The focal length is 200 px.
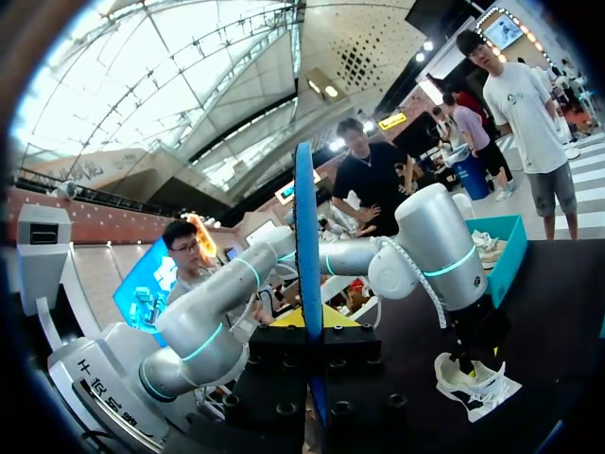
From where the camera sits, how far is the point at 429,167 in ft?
13.97

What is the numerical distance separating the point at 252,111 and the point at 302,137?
2015 millimetres

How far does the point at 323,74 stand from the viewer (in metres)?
4.76

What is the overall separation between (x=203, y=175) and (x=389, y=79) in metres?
6.28

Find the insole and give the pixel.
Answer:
[307, 246]

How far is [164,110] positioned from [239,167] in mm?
3475

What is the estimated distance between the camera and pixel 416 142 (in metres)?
4.72

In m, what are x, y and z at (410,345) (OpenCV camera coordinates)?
(0.317, 0.377, 0.533)

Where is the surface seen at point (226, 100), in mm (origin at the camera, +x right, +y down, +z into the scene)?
(-2166, -3194, 3686)

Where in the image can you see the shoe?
[477,383]

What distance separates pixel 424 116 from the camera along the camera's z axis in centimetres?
428.7

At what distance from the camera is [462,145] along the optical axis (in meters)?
2.37

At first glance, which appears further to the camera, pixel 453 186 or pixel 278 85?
pixel 278 85

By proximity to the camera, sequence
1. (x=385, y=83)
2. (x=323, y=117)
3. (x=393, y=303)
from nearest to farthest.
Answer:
(x=393, y=303) → (x=385, y=83) → (x=323, y=117)

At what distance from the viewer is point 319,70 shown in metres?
4.59

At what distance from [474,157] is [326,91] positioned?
189.32 inches

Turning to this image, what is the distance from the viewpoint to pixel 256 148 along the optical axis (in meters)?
6.12

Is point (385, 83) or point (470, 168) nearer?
point (470, 168)

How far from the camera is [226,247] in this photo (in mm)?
5915
